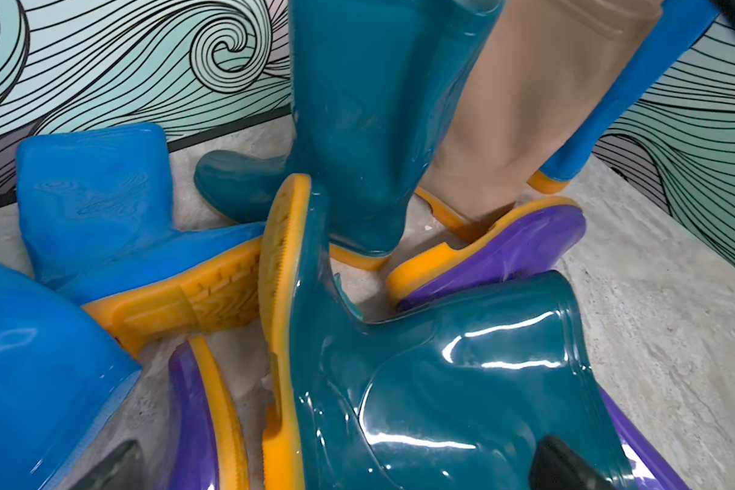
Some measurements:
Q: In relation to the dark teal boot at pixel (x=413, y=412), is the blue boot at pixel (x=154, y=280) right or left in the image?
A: left
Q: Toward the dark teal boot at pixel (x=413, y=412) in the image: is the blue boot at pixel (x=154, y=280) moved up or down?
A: down
